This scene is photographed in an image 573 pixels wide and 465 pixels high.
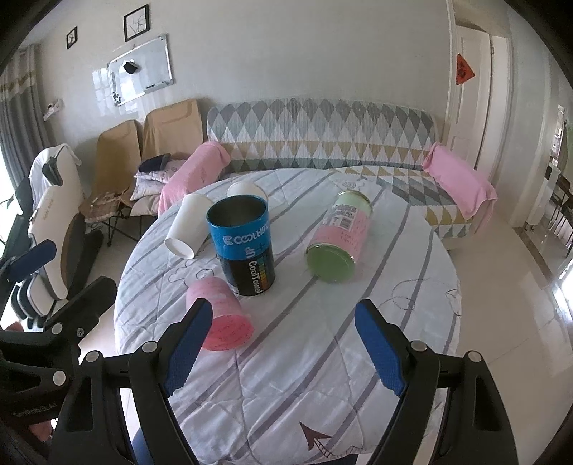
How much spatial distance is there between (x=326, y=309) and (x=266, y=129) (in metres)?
1.25

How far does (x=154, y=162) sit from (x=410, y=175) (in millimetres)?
1660

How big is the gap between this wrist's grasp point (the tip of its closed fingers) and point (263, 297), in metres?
0.14

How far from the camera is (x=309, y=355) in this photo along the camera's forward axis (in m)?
0.21

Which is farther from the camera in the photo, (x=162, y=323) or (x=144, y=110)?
(x=144, y=110)

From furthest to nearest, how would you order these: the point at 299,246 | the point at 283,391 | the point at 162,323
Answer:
the point at 299,246 > the point at 162,323 > the point at 283,391

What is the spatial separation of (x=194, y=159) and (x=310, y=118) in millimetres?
730

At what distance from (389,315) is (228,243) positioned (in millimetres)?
200

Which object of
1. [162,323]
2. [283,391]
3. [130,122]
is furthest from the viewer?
[130,122]

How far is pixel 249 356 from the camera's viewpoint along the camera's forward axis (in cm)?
21.2

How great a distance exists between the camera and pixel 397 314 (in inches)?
9.11

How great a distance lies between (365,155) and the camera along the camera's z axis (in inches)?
49.92

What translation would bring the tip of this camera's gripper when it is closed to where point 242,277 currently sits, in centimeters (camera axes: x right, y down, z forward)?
(-4.6, 0.0, 11.6)

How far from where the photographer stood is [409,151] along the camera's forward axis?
1.23 m

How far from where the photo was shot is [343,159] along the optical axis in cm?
129.2

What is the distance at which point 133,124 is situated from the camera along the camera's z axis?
1.25m

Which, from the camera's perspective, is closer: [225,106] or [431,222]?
[431,222]

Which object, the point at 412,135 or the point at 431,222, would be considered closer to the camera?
the point at 431,222

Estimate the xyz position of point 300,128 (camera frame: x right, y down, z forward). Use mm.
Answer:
(110, -714, 1211)

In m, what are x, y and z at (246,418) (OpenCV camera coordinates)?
(-0.035, 0.166, 0.161)

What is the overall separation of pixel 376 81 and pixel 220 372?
171.8 centimetres

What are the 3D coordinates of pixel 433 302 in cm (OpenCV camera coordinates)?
(19.9, 7.6, 23.5)

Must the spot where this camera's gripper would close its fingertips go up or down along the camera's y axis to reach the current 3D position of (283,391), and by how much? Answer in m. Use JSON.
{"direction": "down", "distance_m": 0.107}

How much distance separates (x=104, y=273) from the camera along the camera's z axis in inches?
50.14

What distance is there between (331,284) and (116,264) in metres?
1.71

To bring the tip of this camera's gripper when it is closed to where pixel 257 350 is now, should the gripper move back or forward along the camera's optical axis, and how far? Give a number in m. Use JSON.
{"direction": "forward", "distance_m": 0.088}

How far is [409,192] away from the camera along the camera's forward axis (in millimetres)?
1056
